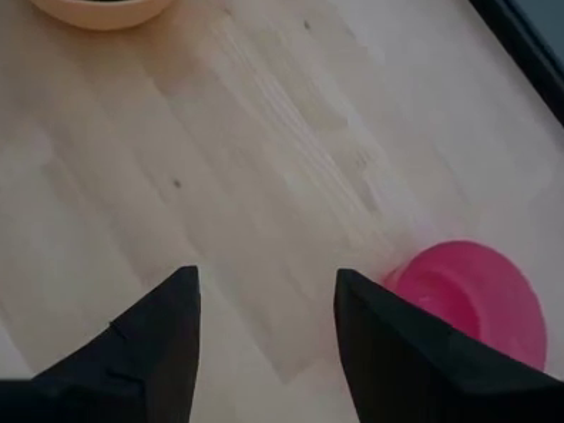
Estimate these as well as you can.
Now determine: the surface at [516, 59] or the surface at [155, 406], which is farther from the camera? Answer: surface at [516, 59]
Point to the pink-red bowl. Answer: [466, 301]
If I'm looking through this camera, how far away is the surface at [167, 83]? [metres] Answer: 0.346
